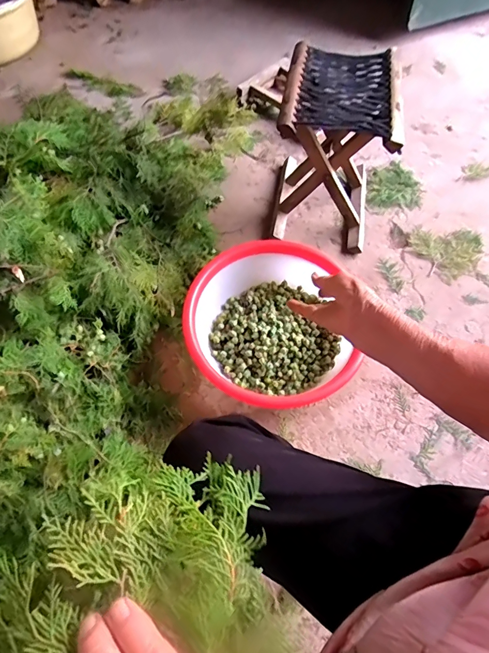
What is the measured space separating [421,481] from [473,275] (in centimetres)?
52.6

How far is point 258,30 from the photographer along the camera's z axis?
1.535 m

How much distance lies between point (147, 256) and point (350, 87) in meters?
0.581

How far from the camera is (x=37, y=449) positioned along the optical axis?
66.8cm

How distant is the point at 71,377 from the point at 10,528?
256mm

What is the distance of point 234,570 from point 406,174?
118.5 centimetres

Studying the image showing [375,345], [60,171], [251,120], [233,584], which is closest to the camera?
[233,584]

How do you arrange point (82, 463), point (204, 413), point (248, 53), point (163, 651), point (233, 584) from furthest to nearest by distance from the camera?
1. point (248, 53)
2. point (204, 413)
3. point (82, 463)
4. point (233, 584)
5. point (163, 651)

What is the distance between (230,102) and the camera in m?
1.261

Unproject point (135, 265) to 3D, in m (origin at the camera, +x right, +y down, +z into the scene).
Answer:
(-0.248, -0.138, 0.908)

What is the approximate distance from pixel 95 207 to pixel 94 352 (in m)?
0.341

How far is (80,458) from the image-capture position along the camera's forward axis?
2.342ft

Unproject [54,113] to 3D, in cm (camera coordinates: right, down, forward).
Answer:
(-59.4, -66.3, 124.9)

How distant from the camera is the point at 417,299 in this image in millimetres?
968

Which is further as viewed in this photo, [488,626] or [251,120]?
[251,120]

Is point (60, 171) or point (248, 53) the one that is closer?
point (60, 171)

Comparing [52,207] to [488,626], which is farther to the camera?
[52,207]

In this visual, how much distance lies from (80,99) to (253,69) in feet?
2.017

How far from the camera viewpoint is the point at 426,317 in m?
0.947

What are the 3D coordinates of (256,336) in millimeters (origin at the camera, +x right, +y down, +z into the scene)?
(25, 21, 860)

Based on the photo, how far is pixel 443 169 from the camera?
3.810 ft

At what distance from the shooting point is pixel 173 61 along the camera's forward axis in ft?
4.737

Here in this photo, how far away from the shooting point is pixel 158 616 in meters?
0.231
